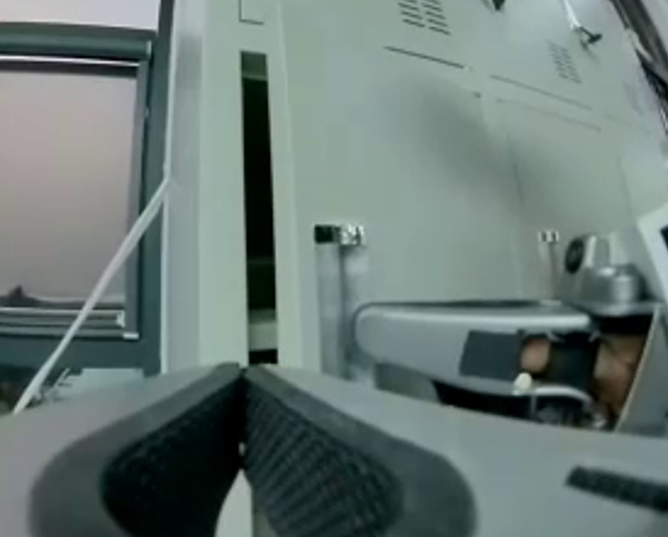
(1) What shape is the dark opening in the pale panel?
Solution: A tall, narrow rectangle
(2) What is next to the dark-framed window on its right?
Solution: A pale cabinet or wall panel
(3) Depth estimate for the spot at pixel (x=254, y=267), please. (in millimetres) Roughly is fine. Reply in plain English.
Solution: The distance from the camera to the spot at pixel (x=254, y=267) is 233 millimetres.
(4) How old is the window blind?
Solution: Can't tell from the photo
(5) If you measured straight from the spot at (x=444, y=172) to the spot at pixel (x=132, y=98) with a ruler, what would you get (millimetres)? Roughly is fine. Reply in plain English.
Solution: Between the spot at (x=444, y=172) and the spot at pixel (x=132, y=98), the distance is 961 millimetres.
